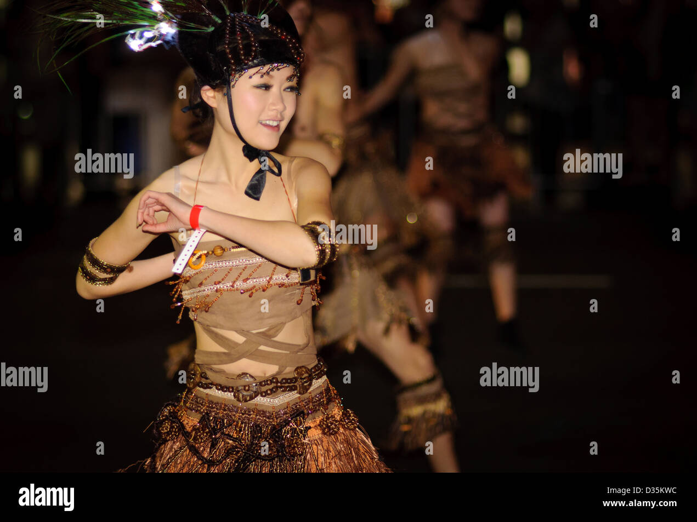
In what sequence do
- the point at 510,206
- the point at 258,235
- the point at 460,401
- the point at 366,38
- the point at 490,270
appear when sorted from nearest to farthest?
the point at 258,235 → the point at 460,401 → the point at 490,270 → the point at 366,38 → the point at 510,206

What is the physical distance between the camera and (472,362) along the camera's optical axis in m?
6.23

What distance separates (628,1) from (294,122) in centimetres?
1488

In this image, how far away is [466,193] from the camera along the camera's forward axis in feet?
20.6

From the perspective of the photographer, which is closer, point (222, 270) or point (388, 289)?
point (222, 270)

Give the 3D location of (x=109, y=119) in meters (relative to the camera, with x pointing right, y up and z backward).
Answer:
(-4.93, 2.93, -19.51)

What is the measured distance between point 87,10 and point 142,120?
61.1ft

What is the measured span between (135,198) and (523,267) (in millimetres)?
8450

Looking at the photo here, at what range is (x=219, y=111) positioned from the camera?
2502 mm

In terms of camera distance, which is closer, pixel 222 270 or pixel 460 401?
pixel 222 270

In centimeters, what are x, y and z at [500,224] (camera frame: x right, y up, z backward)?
(105, 25, -652)

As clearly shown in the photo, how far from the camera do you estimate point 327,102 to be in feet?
14.3

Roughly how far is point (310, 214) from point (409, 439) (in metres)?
1.72

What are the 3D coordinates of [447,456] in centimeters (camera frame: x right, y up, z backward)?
(40, -79, -381)

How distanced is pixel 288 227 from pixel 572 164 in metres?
15.5

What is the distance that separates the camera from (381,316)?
4.09 metres

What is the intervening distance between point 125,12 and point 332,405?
122 centimetres

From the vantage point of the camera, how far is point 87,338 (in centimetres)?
704

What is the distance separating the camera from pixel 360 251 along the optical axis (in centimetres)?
430

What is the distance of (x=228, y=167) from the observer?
2576 millimetres

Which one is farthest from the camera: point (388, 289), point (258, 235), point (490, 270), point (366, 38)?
point (366, 38)

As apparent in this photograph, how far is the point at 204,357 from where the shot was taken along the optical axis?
103 inches

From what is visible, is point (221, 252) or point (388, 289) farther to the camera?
point (388, 289)
